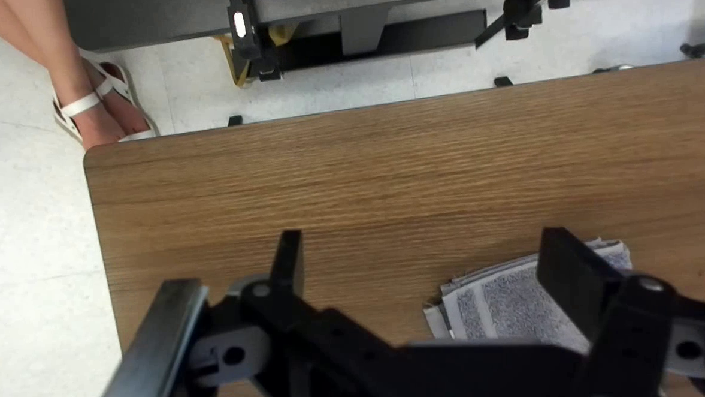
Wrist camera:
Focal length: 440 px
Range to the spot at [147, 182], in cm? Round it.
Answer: ~42 centimetres
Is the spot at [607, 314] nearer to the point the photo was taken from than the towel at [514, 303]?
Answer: Yes
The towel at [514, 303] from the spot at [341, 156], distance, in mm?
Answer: ~221 millimetres
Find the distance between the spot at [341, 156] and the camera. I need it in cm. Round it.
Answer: ~42 centimetres
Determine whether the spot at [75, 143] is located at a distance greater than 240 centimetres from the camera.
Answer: No
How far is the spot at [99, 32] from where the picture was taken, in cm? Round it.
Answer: ~39 centimetres
